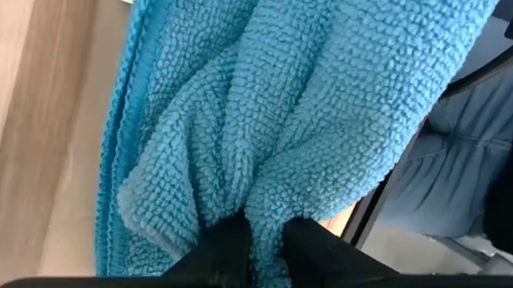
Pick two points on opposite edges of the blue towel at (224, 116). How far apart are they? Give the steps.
True span ≈ 7.9 cm
Edge pixels: (114, 91), (399, 157)
Apparent span = √((399 − 114)² + (157 − 91)²) = 293 px
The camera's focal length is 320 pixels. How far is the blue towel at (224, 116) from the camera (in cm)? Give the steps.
Distance = focal length × true span / apparent span = 320 × 7.9 / 293 = 8.6 cm
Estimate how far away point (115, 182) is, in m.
0.092
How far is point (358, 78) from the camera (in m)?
0.085
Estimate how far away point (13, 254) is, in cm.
8.9
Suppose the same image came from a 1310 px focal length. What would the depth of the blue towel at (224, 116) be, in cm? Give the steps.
Distance = focal length × true span / apparent span = 1310 × 7.9 / 293 = 35.3 cm
